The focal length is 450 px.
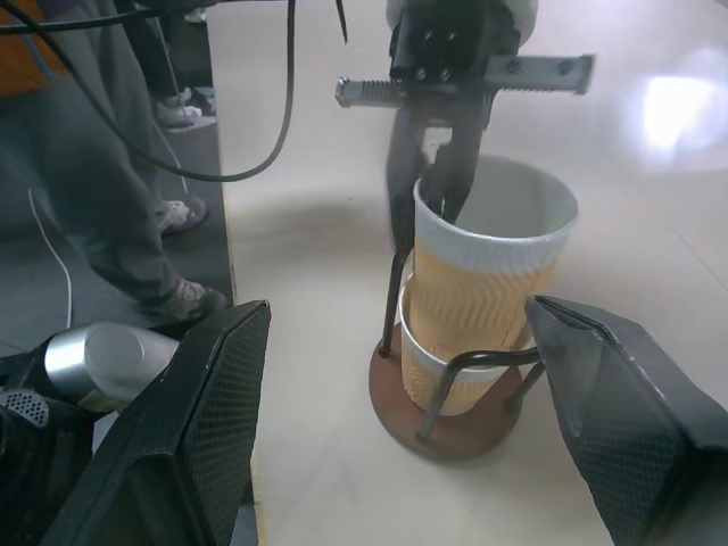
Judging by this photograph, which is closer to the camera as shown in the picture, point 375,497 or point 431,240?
point 431,240

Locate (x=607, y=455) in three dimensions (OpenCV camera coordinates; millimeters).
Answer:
(40, 29, 71)

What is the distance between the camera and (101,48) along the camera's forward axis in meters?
0.78

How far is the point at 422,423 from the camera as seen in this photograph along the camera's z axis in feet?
0.91

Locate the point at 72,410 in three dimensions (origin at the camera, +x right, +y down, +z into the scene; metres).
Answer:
(-0.245, 0.117, 0.382)

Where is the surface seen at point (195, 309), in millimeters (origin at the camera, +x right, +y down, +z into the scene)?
(-421, 94, 1160)

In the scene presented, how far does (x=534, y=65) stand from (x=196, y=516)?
0.611 feet

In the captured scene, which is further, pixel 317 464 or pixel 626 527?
pixel 317 464

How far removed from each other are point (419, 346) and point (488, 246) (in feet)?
0.27

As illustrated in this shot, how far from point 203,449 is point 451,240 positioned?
0.13m

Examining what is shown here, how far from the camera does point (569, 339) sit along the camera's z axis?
0.08 m

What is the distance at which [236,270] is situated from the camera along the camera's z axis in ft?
1.20

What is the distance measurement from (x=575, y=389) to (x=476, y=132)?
13.6cm

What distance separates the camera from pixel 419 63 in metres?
0.18

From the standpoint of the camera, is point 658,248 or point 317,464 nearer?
point 317,464

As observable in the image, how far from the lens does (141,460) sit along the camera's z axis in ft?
0.19

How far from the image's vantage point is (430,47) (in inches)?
7.13

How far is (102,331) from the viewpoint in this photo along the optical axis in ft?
1.36

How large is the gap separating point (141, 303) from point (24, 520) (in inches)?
32.93

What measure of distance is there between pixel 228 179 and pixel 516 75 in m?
0.31

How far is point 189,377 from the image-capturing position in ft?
0.22

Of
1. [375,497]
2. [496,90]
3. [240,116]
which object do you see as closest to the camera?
[496,90]

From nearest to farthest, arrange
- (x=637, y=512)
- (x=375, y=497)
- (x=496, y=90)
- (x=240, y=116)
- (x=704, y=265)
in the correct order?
1. (x=637, y=512)
2. (x=496, y=90)
3. (x=375, y=497)
4. (x=704, y=265)
5. (x=240, y=116)
